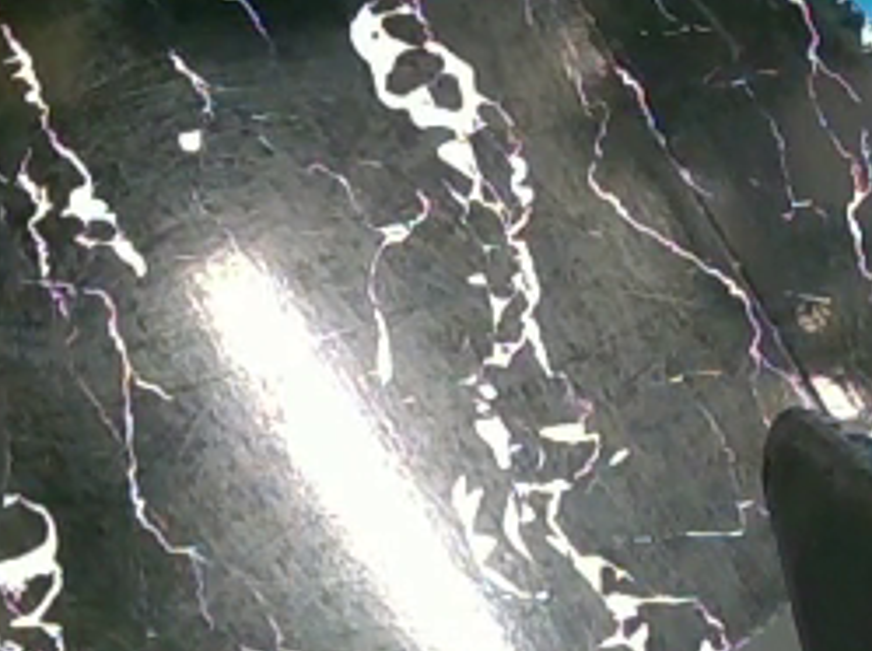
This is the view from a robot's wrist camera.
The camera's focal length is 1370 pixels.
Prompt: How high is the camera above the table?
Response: Roughly 13.6 inches.

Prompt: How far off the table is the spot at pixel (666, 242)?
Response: Roughly 0.0 inches.

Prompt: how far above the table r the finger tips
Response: Roughly 7.9 inches.

